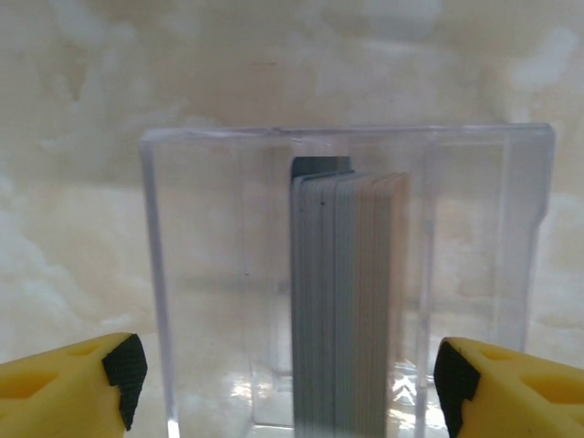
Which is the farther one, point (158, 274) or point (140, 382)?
point (158, 274)

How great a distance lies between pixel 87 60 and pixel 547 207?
187mm

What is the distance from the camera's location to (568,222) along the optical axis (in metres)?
0.139

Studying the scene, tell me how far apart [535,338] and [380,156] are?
0.331ft

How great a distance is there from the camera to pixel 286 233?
0.144 metres

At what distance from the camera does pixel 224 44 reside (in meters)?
0.133

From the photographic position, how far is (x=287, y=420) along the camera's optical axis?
159 mm

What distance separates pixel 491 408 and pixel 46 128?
169 millimetres

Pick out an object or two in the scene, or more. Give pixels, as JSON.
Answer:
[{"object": "clear plastic box", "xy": [211, 273]}, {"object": "credit cards", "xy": [345, 301]}]

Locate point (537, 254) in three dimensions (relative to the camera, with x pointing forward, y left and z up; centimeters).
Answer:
(14.2, -10.1, -1.3)

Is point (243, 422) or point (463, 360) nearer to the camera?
point (463, 360)

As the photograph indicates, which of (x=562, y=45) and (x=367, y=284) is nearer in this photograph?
(x=367, y=284)

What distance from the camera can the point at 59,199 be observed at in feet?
0.476

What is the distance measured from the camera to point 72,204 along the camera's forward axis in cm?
14.5

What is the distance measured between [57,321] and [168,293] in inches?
2.06

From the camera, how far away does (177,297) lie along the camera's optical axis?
151 mm

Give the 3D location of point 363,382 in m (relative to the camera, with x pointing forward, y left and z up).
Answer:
(0.083, -0.018, -0.037)

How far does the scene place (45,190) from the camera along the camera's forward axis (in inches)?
5.70
